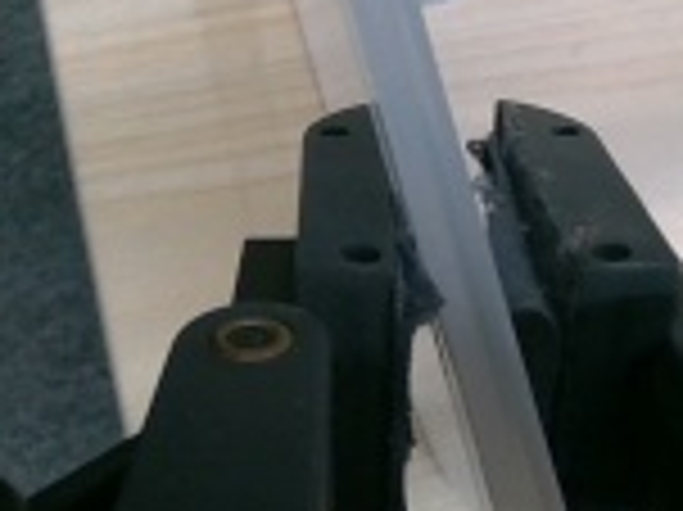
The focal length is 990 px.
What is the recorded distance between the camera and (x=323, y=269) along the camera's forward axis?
0.080 meters

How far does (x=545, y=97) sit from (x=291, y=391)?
0.117 meters

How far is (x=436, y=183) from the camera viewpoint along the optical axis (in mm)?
85

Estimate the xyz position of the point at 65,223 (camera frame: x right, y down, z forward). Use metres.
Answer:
(-0.219, -0.026, 0.786)

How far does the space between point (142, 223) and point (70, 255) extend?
2.108ft

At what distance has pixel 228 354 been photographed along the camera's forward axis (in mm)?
74

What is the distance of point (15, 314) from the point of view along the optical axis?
0.785 meters

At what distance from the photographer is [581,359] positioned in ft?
0.265

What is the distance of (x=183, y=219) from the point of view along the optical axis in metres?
0.170

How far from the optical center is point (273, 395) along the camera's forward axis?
2.74 inches

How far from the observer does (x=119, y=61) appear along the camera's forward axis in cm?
16.9

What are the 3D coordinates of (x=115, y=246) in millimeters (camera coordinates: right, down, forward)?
(-39, -2, 170)

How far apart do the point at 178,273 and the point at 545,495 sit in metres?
0.101

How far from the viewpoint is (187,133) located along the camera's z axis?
0.556ft

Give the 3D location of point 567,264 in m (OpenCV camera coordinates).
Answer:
(0.019, 0.001, 0.081)

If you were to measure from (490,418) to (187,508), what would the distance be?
0.031 m
